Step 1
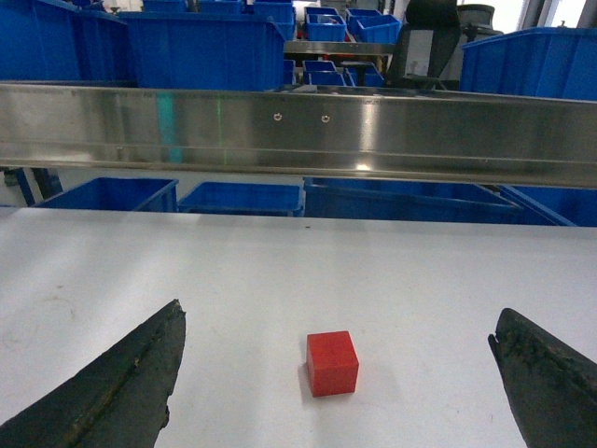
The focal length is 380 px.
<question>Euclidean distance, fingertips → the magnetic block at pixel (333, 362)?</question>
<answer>200 millimetres</answer>
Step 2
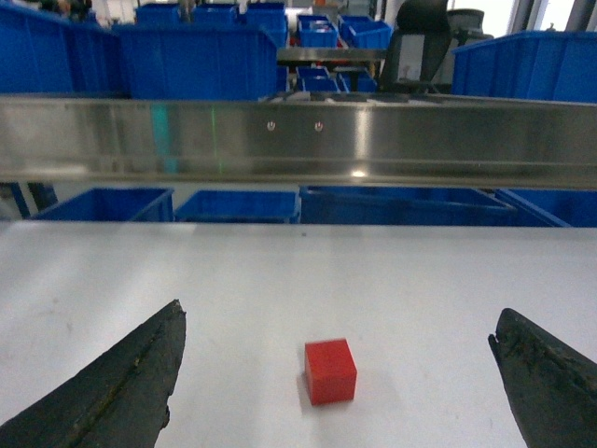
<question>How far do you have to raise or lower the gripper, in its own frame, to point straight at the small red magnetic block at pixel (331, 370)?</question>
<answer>down 164 millimetres</answer>
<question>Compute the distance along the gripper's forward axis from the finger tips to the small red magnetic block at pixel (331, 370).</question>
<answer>117 millimetres</answer>
